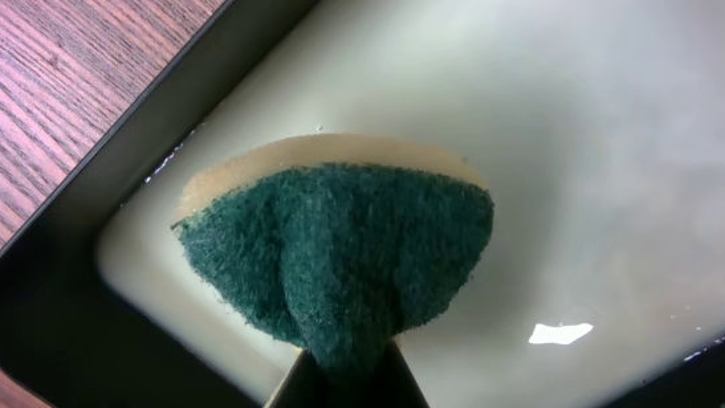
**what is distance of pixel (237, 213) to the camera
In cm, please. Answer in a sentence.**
From the viewpoint of this photo, pixel (237, 213) is 7.7 centimeters away.

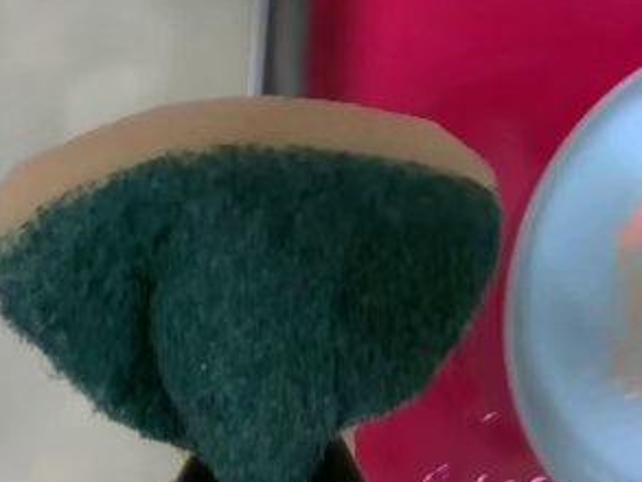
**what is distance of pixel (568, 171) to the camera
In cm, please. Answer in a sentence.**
From the viewpoint of this photo, pixel (568, 171) is 25.1 centimeters away.

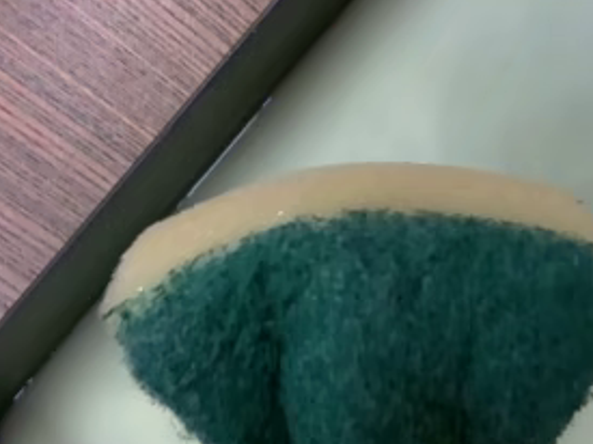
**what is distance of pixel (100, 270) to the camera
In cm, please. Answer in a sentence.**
From the viewpoint of this photo, pixel (100, 270) is 17.6 centimeters away.

